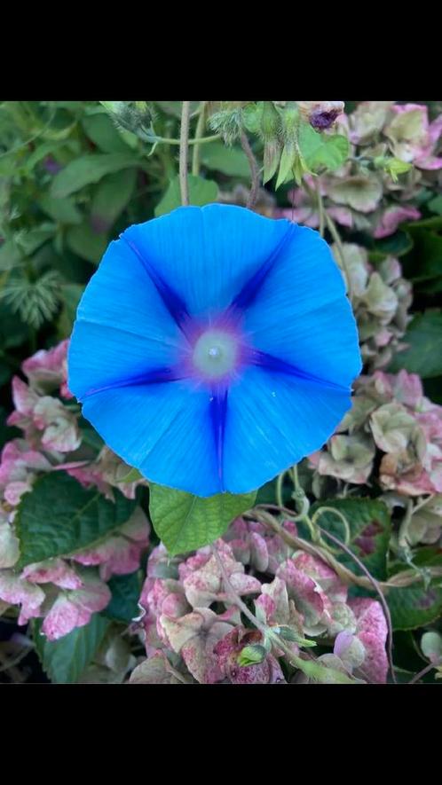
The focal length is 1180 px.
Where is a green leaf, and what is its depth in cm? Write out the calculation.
Pixel: (66, 517)
Edge pixels: (17, 531), (134, 499)
Span in pixels = √((134 - 17)² + (531 - 499)²) = 121 px
Real span ≈ 4.2 cm
Distance = focal length × real span / span in pixels = 1180 × 4.2 / 121 = 41.0 cm
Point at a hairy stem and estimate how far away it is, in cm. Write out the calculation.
Pixel: (184, 153)
Edge pixels: (184, 204), (185, 101)
Span in pixels = √((185 - 184)² + (204 - 101)²) = 103 px
Real span ≈ 2.9 cm
Distance = focal length × real span / span in pixels = 1180 × 2.9 / 103 = 33.2 cm
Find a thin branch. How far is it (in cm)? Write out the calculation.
Pixel: (378, 593)
Edge pixels: (319, 526), (394, 682)
Span in pixels = √((394 - 319)² + (682 - 526)²) = 173 px
Real span ≈ 5.4 cm
Distance = focal length × real span / span in pixels = 1180 × 5.4 / 173 = 36.8 cm
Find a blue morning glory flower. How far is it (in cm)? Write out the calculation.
Pixel: (215, 348)
Edge pixels: (111, 446), (324, 241)
Span in pixels = √((324 - 111)² + (446 - 241)²) = 296 px
Real span ≈ 7.7 cm
Distance = focal length × real span / span in pixels = 1180 × 7.7 / 296 = 30.7 cm
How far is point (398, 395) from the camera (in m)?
0.44
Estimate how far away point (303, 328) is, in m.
0.30
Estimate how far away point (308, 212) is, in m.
0.47
